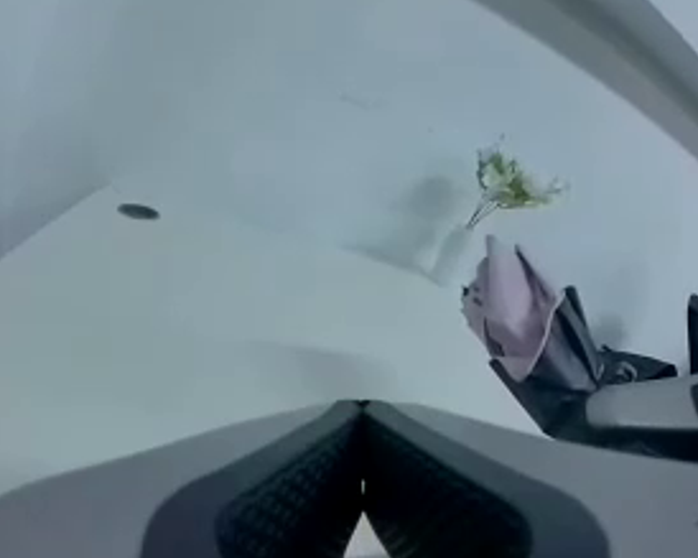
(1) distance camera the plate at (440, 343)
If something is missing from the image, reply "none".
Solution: none
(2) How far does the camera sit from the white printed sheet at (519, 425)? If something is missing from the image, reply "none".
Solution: none
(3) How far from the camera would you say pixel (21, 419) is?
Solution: 20 cm
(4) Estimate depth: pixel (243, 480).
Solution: 7 cm
